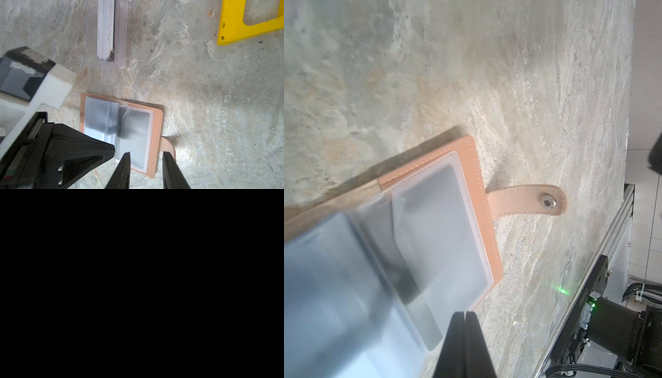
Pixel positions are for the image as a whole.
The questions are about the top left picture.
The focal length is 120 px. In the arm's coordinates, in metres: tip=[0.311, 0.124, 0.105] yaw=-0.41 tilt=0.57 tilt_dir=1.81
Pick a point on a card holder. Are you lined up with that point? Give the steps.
Card holder: at (158, 124)
Spot straight below the gripper: (166, 125)
Error right in the image ~ -0.012 m
Error up in the image ~ 0.002 m
Image right, in the arm's axes = (cos(yaw), sin(yaw)) = (cos(-0.41), sin(-0.41)) = (0.917, -0.399)
Image up, in the arm's axes = (-sin(yaw), cos(yaw)) = (0.399, 0.917)
Move = error right * image right + error up * image up = -0.012 * (0.917, -0.399) + 0.002 * (0.399, 0.917) = (-0.010, 0.007) m
New position = tip + move = (0.311, 0.124) + (-0.010, 0.007) = (0.301, 0.131) m
Distance to move = sqrt((-0.010)**2 + 0.007**2) = 0.012 m
Lined up (within 0.02 m)? 0.012 < 0.02, so yes
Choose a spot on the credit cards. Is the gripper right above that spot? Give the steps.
Credit cards: at (106, 20)
Spot straight below the gripper: (166, 125)
Error right in the image ~ -0.050 m
Error up in the image ~ 0.120 m
Image right, in the arm's axes = (cos(yaw), sin(yaw)) = (cos(-0.41), sin(-0.41)) = (0.917, -0.399)
Image up, in the arm's axes = (-sin(yaw), cos(yaw)) = (0.399, 0.917)
Move = error right * image right + error up * image up = -0.050 * (0.917, -0.399) + 0.120 * (0.399, 0.917) = (0.002, 0.130) m
New position = tip + move = (0.311, 0.124) + (0.002, 0.130) = (0.313, 0.254) m
Distance to move = sqrt(0.002**2 + 0.130**2) = 0.130 m
Lined up (within 0.02 m)? 0.130 >= 0.02, so no
